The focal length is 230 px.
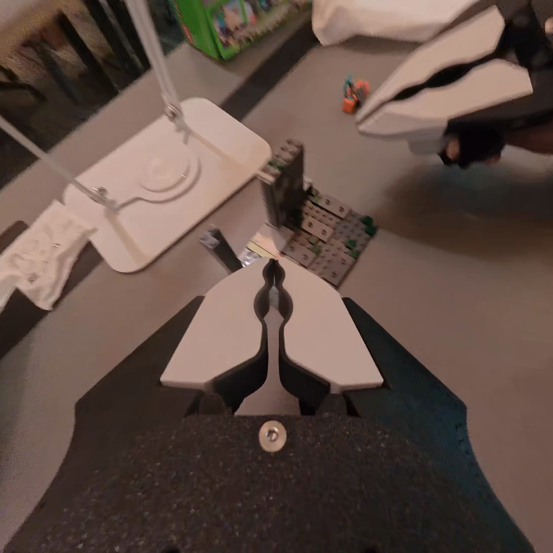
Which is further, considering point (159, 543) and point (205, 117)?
point (205, 117)

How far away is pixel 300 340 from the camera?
76 mm

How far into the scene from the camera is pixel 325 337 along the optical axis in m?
0.077

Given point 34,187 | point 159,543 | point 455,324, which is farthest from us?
point 34,187

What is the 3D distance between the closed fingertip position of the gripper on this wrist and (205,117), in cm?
27.3

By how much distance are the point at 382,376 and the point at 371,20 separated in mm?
433

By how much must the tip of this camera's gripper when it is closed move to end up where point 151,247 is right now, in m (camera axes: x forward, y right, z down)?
(0.106, -0.134, -0.022)

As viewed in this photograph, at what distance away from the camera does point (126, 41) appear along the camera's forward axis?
1554 mm

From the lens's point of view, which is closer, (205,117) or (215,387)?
(215,387)

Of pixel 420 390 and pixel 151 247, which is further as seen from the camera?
pixel 151 247

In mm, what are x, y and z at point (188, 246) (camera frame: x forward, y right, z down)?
(250, -95, -32)

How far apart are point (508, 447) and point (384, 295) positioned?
0.135m

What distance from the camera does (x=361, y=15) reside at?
296mm

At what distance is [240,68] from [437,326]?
418 mm

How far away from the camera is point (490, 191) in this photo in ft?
0.770

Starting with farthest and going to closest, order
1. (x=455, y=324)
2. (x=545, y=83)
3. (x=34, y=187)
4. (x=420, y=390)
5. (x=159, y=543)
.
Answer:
(x=34, y=187) > (x=455, y=324) > (x=545, y=83) > (x=420, y=390) > (x=159, y=543)

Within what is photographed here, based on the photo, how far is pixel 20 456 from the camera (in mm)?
199

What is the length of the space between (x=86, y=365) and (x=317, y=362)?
0.821 ft

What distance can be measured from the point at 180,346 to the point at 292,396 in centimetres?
15.1

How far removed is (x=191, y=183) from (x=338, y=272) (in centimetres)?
19.6

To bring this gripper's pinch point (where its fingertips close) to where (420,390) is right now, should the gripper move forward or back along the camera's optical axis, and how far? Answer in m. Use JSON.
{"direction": "back", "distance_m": 0.081}

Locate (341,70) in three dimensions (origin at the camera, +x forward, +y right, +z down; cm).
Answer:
(31.4, 8.8, -27.8)

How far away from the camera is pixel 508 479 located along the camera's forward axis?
0.164 metres

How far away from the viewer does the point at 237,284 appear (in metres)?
0.101

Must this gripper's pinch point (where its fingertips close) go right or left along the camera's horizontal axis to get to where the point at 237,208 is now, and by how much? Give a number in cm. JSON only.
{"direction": "left", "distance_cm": 4.2}

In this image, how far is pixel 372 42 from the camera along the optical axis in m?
0.326

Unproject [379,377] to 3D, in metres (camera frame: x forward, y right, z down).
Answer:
(0.066, 0.029, 0.029)
